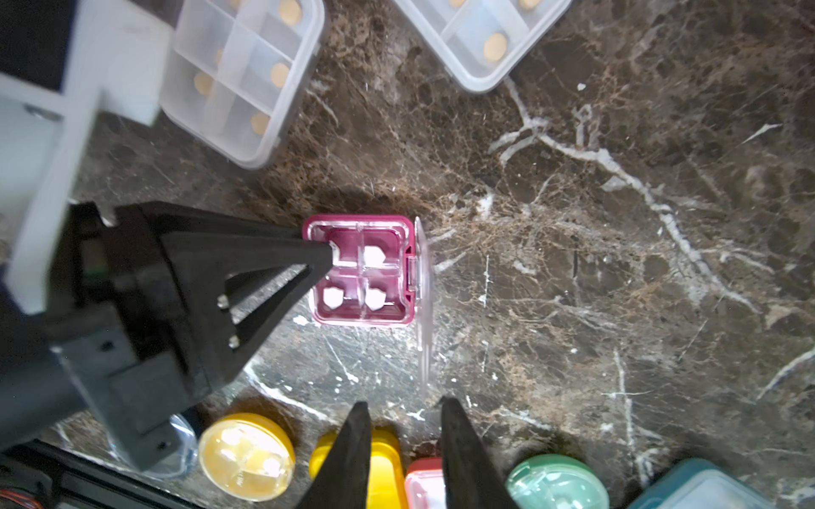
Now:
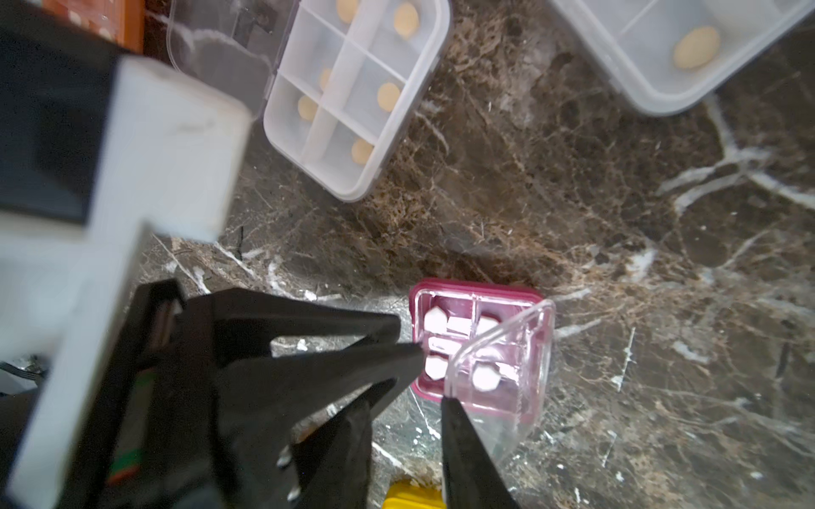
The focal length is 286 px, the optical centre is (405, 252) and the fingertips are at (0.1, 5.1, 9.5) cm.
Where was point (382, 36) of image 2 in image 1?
[270, 23]
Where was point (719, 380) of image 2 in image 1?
[544, 285]
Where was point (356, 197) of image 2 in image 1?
[258, 164]
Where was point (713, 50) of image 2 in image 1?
[504, 49]
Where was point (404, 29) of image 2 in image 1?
[289, 18]
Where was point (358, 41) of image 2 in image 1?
[248, 25]
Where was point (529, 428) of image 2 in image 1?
[428, 353]
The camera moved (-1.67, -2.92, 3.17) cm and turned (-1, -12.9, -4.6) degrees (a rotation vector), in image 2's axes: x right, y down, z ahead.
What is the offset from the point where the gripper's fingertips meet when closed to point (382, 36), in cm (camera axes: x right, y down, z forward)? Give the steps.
Match in image 1: (270, 23)
Lens distortion: small
Without the rotation = (270, 23) rotated by (1, 12.9, 4.6) degrees = (358, 24)
Parallax in x = 358 − 382 = -24 px
Pixels from centre = 358 − 405 = -47 px
Depth = (focal length × move right − pixels from centre × move ahead) ÷ parallax = (286 × (-1.67) − (-47) × 3.17) ÷ (-24) = (-477.62 − (-148.99)) ÷ (-24) = -328.63 ÷ (-24) = 13.7 cm
Right of the camera ≈ -1.1 cm
Down from the camera ≈ -9.7 cm
From the fingertips = (right, down, depth) − fingertips = (-1.1, -9.7, 13.7) − (0.1, 5.1, 9.5) = (-1.2, -14.8, 4.2) cm
Between the fingers? no
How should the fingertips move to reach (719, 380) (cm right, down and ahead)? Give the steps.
Match in image 1: (544, 285)
Lens distortion: small
Without the rotation = (544, 285) rotated by (1, 12.9, 4.6) degrees = (631, 300)
Parallax in x = 631 − 719 = -88 px
Pixels from centre = 631 − 405 = 226 px
Depth = (focal length × move right − pixels from centre × move ahead) ÷ parallax = (286 × (-1.67) − 226 × 3.17) ÷ (-88) = (-477.62 − 716.42) ÷ (-88) = -1194.04 ÷ (-88) = 13.6 cm
Right of the camera ≈ 15.0 cm
Down from the camera ≈ 5.7 cm
From the fingertips = (right, down, depth) − fingertips = (15.0, 5.7, 13.6) − (0.1, 5.1, 9.5) = (14.9, 0.6, 4.1) cm
Between the fingers? no
